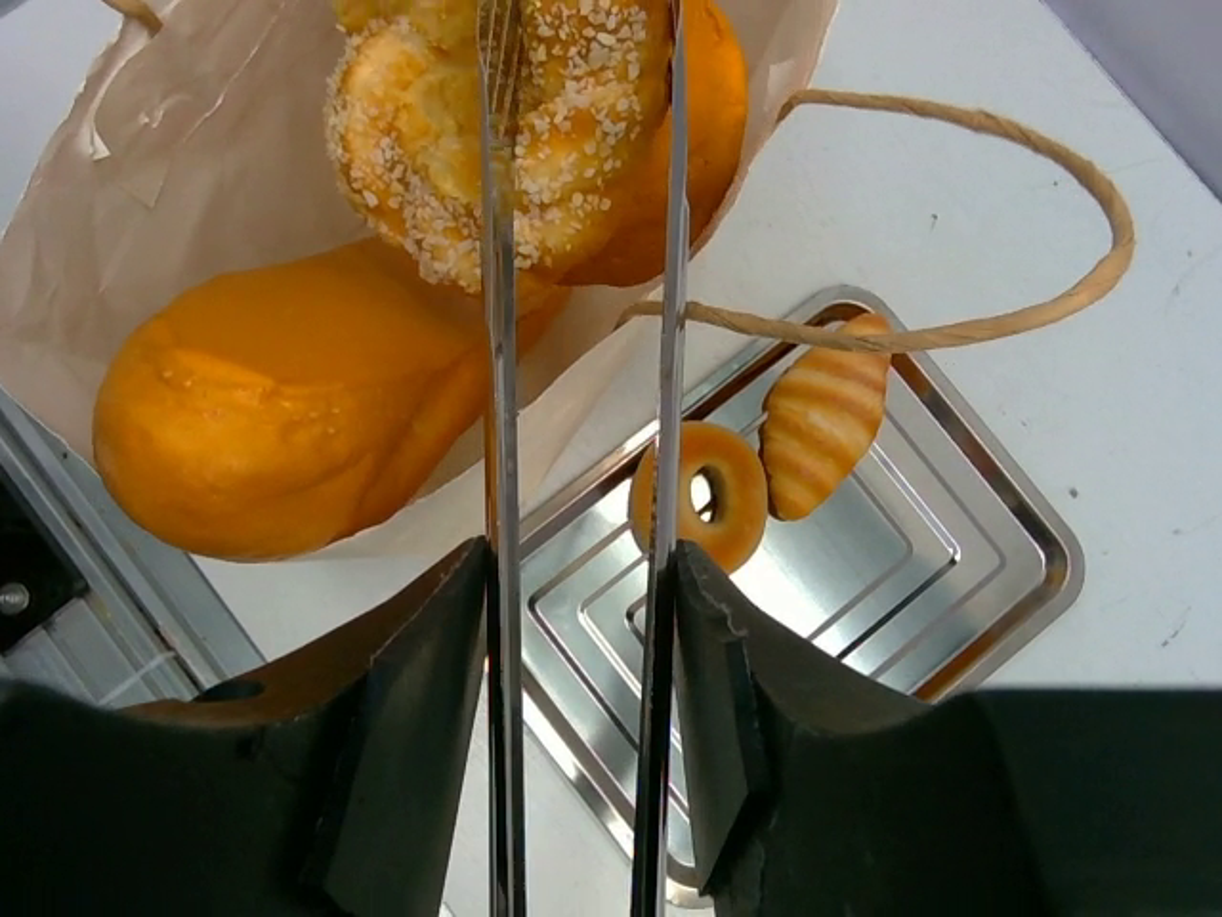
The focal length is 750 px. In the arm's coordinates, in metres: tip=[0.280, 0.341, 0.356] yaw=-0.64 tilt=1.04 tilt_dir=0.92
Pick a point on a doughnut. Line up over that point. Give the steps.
Doughnut: at (699, 497)
Going straight down, the gripper lands at: (590, 575)
Offset right in the image ≈ 0.067 m
Offset up in the image ≈ 0.047 m
Image right, in the arm's axes = (cos(yaw), sin(yaw)) = (cos(-0.64), sin(-0.64)) = (0.802, -0.597)
Image up, in the arm's axes = (-sin(yaw), cos(yaw)) = (0.597, 0.802)
Move = offset right × image right + offset up × image up = 0.067 × (0.802, -0.597) + 0.047 × (0.597, 0.802) = (0.082, -0.002) m
New position = tip + move = (0.280, 0.341) + (0.082, -0.002) = (0.362, 0.339) m
Length of the move = √(0.082² + (-0.002)²) = 0.082 m
Lined up before the move (within 0.02 m)? 0.082 ≥ 0.02, so no
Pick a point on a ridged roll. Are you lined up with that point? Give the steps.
Ridged roll: at (825, 413)
Going straight down, the gripper lands at: (590, 575)
Offset right in the image ≈ 0.141 m
Offset up in the image ≈ 0.096 m
Image right, in the arm's axes = (cos(yaw), sin(yaw)) = (cos(-0.64), sin(-0.64)) = (0.802, -0.597)
Image up, in the arm's axes = (-sin(yaw), cos(yaw)) = (0.597, 0.802)
Move = offset right × image right + offset up × image up = 0.141 × (0.802, -0.597) + 0.096 × (0.597, 0.802) = (0.170, -0.007) m
New position = tip + move = (0.280, 0.341) + (0.170, -0.007) = (0.450, 0.334) m
Length of the move = √(0.170² + (-0.007)²) = 0.170 m
Lined up (within 0.02 m)? 0.170 ≥ 0.02, so no
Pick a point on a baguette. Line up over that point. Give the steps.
Baguette: at (287, 411)
Going straight down, the gripper lands at: (590, 575)
Offset right in the image ≈ -0.070 m
Offset up in the image ≈ 0.034 m
Image right, in the arm's axes = (cos(yaw), sin(yaw)) = (cos(-0.64), sin(-0.64)) = (0.802, -0.597)
Image up, in the arm's axes = (-sin(yaw), cos(yaw)) = (0.597, 0.802)
Move = offset right × image right + offset up × image up = -0.070 × (0.802, -0.597) + 0.034 × (0.597, 0.802) = (-0.036, 0.069) m
New position = tip + move = (0.280, 0.341) + (-0.036, 0.069) = (0.244, 0.410) m
Length of the move = √((-0.036)² + 0.069²) = 0.078 m
Lined up before the move (within 0.02 m)? 0.078 ≥ 0.02, so no
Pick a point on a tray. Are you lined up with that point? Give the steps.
Tray: at (936, 593)
Going straight down, the gripper lands at: (590, 575)
Offset right in the image ≈ 0.226 m
Offset up in the image ≈ -0.010 m
Image right, in the arm's axes = (cos(yaw), sin(yaw)) = (cos(-0.64), sin(-0.64)) = (0.802, -0.597)
Image up, in the arm's axes = (-sin(yaw), cos(yaw)) = (0.597, 0.802)
Move = offset right × image right + offset up × image up = 0.226 × (0.802, -0.597) + (-0.010) × (0.597, 0.802) = (0.175, -0.143) m
New position = tip + move = (0.280, 0.341) + (0.175, -0.143) = (0.455, 0.198) m
Length of the move = √(0.175² + (-0.143)²) = 0.226 m
Lined up (within 0.02 m)? 0.226 ≥ 0.02, so no
